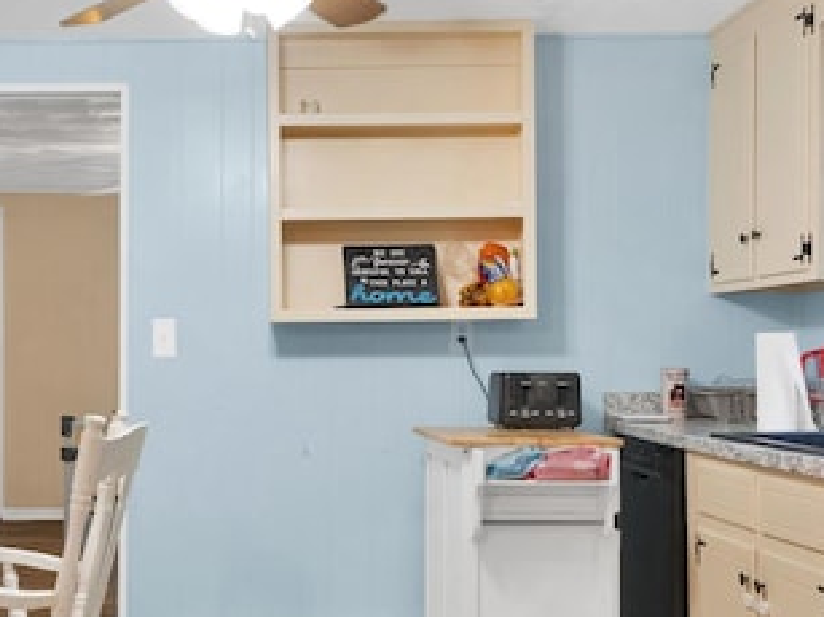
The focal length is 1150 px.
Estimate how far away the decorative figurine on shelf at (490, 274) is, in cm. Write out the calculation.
Edge pixels: (490, 241), (490, 307)
Actual span ≈ 21.1 cm
Apparent span = 307 − 241 = 66 px
Distance from the camera = focal length × actual span / apparent span = 1150 × 21.1 / 66 = 367.7 cm
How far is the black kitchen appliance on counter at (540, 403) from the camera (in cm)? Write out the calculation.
Edge pixels: (488, 400), (582, 400)
Actual span ≈ 27.3 cm
Apparent span = 582 − 488 = 94 px
Distance from the camera = focal length × actual span / apparent span = 1150 × 27.3 / 94 = 334.0 cm
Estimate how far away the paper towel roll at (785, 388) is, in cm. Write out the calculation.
Edge pixels: (782, 331), (786, 432)
Actual span ≈ 27.8 cm
Apparent span = √((786 − 782)² + (432 − 331)²) = 101 px
Distance from the camera = focal length × actual span / apparent span = 1150 × 27.8 / 101 = 316.5 cm
